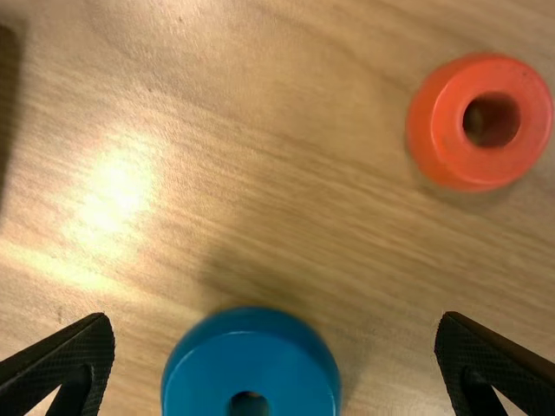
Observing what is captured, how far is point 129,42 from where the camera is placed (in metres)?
0.120

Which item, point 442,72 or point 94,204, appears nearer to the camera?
point 442,72

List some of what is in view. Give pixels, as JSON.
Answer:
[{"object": "orange ring", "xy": [479, 121]}, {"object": "dark blue ring", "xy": [252, 368]}]

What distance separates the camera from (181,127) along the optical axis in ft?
0.406

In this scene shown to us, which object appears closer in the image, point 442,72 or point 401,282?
point 442,72

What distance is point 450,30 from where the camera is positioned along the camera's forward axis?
115 mm

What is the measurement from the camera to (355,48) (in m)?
0.117

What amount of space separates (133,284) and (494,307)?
142 millimetres

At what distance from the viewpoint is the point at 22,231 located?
5.20 inches

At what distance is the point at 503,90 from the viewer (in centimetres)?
9.9

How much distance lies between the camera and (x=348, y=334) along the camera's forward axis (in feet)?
0.438

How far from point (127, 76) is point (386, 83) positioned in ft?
0.306

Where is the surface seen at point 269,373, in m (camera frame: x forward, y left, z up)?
(0.114, 0.001, -0.056)

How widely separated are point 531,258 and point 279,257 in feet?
0.313

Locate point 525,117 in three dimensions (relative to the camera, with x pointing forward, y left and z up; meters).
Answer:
(0.099, -0.076, 0.028)

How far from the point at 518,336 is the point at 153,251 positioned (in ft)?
0.483

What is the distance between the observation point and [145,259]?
0.433 feet
